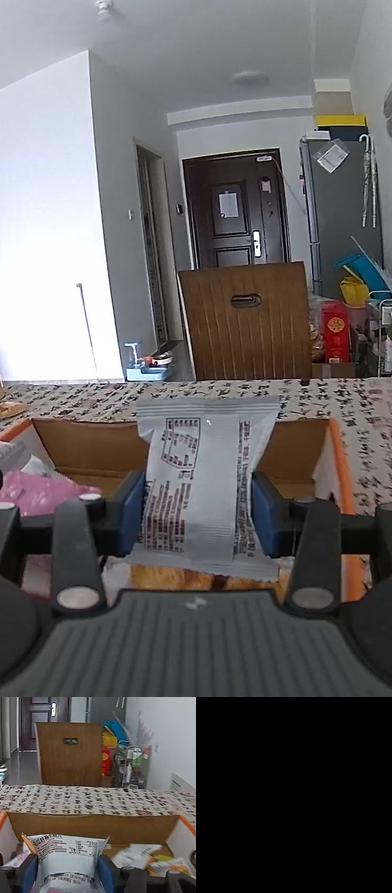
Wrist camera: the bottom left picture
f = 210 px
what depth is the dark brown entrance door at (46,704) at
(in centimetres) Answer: 425 centimeters
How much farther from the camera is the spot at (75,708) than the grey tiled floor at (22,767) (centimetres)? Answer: 104 centimeters
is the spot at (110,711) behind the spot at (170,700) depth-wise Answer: yes
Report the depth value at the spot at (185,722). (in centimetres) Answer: 141 centimeters
